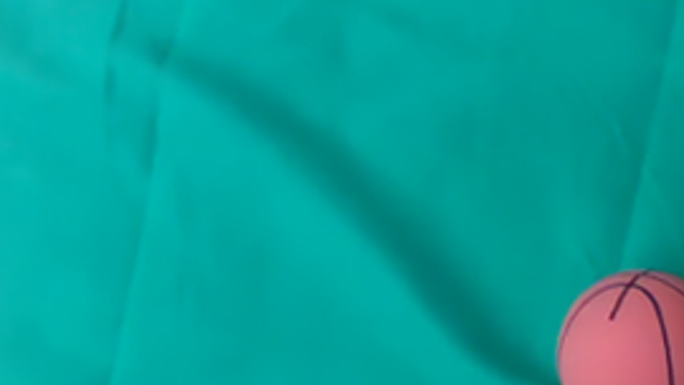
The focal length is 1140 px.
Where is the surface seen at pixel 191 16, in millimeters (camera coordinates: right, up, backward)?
(-55, 65, -444)

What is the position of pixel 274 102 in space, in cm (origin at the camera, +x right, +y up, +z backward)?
(-2.4, 3.3, -43.7)

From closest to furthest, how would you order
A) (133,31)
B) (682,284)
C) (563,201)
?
(682,284) < (563,201) < (133,31)

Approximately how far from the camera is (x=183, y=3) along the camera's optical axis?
0.445m

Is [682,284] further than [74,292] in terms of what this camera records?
No

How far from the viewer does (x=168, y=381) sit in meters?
0.435

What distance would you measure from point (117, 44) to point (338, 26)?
0.082 m

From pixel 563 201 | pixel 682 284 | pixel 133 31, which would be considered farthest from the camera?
pixel 133 31

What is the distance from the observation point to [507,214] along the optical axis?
1.384ft

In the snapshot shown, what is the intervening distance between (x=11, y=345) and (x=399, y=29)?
185mm

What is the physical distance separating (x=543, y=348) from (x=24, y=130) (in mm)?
208

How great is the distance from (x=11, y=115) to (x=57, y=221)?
0.043 m

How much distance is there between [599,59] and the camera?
1.384 feet

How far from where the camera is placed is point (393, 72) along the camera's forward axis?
0.432 metres

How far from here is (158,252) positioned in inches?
17.28

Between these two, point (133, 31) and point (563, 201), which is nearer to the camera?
point (563, 201)

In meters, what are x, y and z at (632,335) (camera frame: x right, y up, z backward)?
(0.094, -0.046, -0.363)

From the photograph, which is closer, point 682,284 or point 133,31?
point 682,284

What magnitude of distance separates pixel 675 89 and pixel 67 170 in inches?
8.96

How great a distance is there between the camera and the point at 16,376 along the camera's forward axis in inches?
17.43

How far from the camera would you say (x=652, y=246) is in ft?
1.355

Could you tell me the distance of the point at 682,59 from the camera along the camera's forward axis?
41.7cm

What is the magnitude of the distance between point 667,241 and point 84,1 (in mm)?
234
